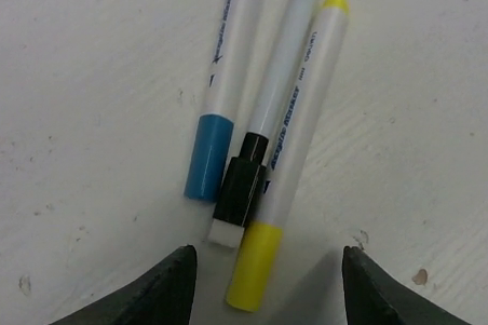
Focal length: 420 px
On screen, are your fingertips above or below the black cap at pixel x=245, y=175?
Below
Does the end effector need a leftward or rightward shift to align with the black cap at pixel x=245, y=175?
Left
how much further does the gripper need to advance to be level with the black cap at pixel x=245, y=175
Around 2.0 cm
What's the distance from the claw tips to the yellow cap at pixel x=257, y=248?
Around 0.7 cm
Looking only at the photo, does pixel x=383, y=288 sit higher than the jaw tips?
No
